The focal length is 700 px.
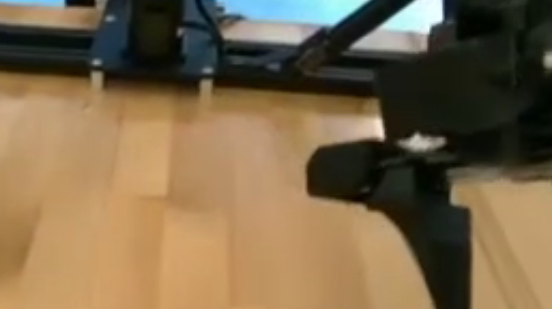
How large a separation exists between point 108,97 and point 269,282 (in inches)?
10.98

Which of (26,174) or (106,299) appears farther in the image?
(26,174)

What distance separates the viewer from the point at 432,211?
1.106ft

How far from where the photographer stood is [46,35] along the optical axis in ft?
2.352

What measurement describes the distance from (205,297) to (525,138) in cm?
23.1

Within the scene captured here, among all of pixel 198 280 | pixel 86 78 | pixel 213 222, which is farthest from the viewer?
pixel 86 78

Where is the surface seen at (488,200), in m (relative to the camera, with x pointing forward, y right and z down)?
(0.607, 0.170, 0.040)

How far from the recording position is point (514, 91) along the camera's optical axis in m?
0.267

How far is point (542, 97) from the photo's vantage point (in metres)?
0.285

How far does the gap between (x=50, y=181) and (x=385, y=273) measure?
0.264 metres

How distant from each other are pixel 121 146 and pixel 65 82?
0.129m

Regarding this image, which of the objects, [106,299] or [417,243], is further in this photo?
[106,299]

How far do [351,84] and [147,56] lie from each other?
20.4 centimetres

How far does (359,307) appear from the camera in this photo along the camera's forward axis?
1.548ft

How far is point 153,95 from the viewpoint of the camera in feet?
2.216

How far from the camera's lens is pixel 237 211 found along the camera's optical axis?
538mm

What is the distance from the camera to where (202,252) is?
492mm

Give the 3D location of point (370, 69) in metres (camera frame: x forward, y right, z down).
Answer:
(0.747, 0.091, -0.084)

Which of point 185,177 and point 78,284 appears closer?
point 78,284

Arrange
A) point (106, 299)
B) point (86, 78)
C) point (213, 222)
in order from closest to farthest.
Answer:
1. point (106, 299)
2. point (213, 222)
3. point (86, 78)

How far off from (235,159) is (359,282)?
16.4 cm

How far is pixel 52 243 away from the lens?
474 mm

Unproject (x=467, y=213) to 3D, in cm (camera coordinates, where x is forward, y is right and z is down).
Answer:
(35.8, 9.0, 3.0)
